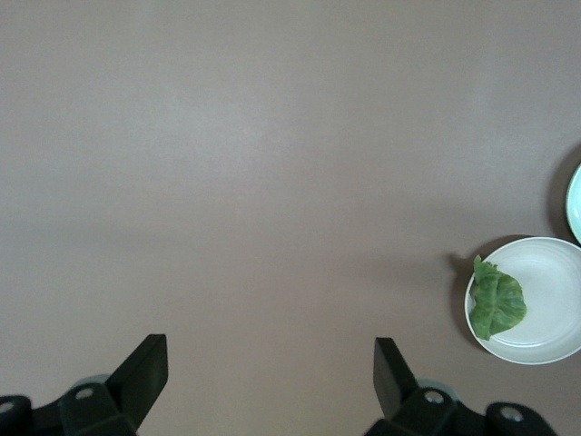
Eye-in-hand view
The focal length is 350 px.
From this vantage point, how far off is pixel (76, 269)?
~613mm
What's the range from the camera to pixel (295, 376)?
~601mm
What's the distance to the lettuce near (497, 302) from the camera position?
~531mm
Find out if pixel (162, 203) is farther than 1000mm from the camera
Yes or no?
no
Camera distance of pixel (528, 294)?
~534mm
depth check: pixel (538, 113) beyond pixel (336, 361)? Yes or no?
no
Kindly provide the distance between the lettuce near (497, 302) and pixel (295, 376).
~345mm
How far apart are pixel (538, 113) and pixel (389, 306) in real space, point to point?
~358mm
